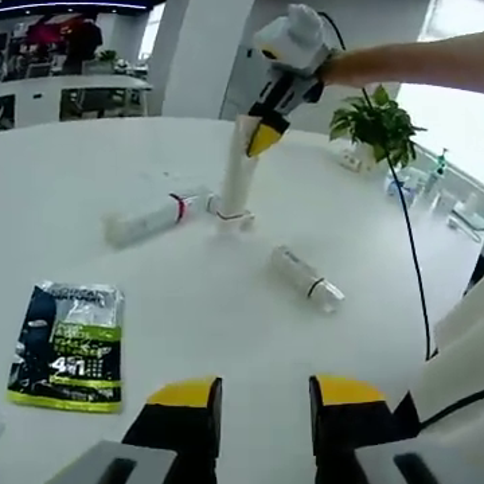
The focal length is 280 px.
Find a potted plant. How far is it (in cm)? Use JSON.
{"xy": [366, 118], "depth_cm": 96.8}
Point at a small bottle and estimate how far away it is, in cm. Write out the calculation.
Location: (304, 277)
Edge pixels: (273, 251), (337, 306)
Span in pixels = √((337 − 273)² + (306 − 251)²) = 84 px
Actual span ≈ 12.1 cm
Distance from the camera = focal length × actual span ÷ span in pixels = 280 × 12.1 ÷ 84 = 40.3 cm
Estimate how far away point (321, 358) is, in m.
0.31
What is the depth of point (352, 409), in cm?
7.9
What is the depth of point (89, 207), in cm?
41.7
